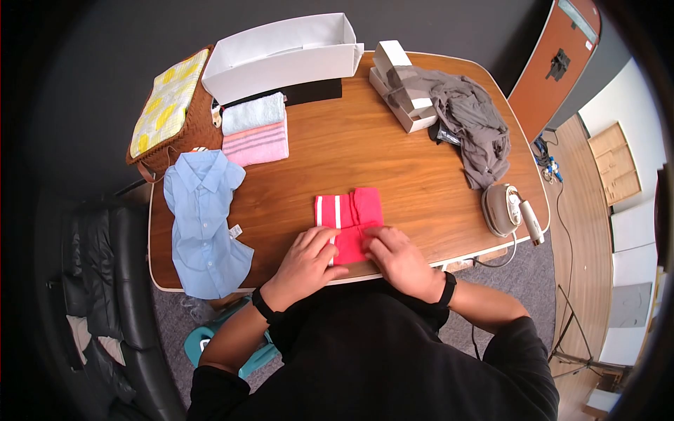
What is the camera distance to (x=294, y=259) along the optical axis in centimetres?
38.0

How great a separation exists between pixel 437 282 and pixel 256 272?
38.4 centimetres

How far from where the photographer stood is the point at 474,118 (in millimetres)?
443

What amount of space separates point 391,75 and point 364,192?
0.326 meters

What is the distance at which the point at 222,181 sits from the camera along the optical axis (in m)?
0.436

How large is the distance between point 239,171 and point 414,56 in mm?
730

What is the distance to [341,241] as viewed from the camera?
443 millimetres

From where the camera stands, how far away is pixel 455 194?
19.49 inches

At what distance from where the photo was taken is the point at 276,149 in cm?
48.8

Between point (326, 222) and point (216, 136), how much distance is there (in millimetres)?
377

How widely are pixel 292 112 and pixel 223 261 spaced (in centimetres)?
43.8

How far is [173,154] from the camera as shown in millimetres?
390

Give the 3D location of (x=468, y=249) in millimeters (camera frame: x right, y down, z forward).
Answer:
(306, 79, 465)

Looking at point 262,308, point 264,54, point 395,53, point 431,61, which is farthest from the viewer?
point 431,61

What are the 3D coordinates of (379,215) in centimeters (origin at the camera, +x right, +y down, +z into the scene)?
(7.7, -0.4, 46.8)

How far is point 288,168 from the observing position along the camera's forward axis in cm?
51.0

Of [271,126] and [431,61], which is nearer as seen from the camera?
[271,126]

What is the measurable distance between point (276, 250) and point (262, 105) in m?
0.372

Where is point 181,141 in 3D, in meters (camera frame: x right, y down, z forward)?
(-0.375, -0.174, 0.368)

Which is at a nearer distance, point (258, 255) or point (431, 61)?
point (258, 255)

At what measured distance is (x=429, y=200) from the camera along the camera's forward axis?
491mm

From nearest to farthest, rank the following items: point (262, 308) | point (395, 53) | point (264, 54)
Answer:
point (262, 308), point (395, 53), point (264, 54)

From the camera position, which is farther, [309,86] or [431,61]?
[431,61]
